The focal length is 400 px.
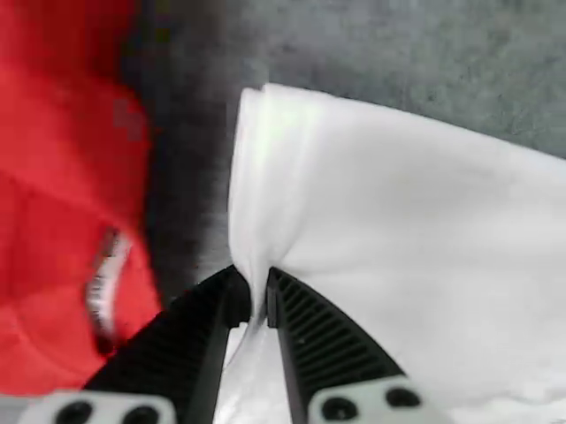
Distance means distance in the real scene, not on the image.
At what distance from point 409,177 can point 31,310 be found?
136 millimetres

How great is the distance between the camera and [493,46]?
0.380 feet

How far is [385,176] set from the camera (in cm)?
13.2

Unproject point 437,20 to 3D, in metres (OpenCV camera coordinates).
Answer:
(0.046, -0.052, 0.112)

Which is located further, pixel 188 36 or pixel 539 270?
pixel 539 270

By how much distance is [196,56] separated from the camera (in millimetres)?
117

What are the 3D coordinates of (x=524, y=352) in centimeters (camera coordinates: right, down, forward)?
(10.5, 6.0, 16.7)

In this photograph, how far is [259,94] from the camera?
0.398 feet

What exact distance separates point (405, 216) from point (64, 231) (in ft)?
0.378

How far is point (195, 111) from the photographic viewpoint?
12.5 centimetres

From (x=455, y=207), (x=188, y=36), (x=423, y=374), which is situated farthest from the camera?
(x=423, y=374)

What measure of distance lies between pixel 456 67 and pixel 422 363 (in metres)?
0.120

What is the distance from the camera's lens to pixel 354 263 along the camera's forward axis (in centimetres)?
14.9

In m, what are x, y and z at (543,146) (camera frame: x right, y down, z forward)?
(0.088, -0.020, 0.130)

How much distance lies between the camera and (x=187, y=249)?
5.95 inches

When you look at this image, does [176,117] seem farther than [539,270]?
No

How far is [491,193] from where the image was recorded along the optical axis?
0.135m

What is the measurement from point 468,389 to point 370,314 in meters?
0.060

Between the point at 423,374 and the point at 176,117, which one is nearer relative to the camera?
the point at 176,117

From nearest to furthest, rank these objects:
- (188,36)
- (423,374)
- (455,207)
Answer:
(188,36)
(455,207)
(423,374)

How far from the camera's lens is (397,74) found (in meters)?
0.119

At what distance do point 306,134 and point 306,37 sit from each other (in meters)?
0.027

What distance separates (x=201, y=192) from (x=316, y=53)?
5.9 cm
